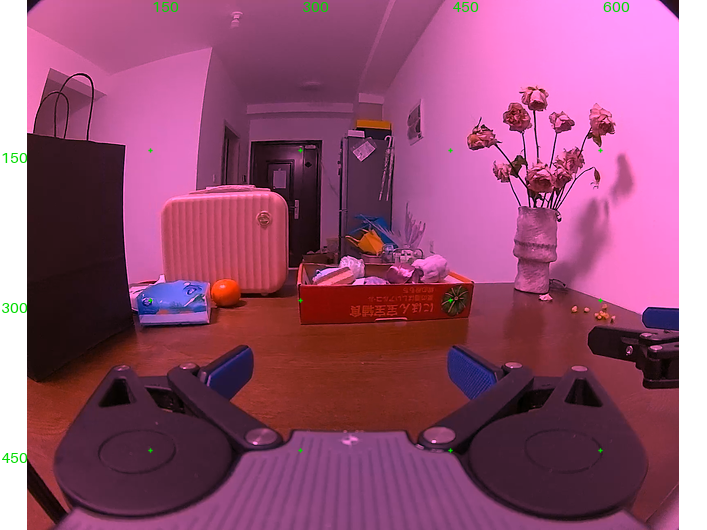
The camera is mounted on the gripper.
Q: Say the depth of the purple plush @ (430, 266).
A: ~56.7 centimetres
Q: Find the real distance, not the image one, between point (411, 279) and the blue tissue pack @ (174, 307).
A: ~44.2 centimetres
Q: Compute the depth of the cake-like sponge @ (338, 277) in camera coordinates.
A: ~55.4 centimetres
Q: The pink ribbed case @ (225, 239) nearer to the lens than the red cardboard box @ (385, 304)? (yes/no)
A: no
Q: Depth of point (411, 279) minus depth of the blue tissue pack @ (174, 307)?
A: ~13.8 centimetres
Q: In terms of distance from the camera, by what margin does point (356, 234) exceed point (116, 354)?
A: ~269.9 centimetres
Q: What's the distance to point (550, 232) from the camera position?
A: ~69.3 centimetres
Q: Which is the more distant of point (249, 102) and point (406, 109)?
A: point (249, 102)
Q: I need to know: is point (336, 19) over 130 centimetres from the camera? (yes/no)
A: yes
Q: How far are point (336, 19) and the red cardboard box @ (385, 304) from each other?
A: ~267.9 centimetres
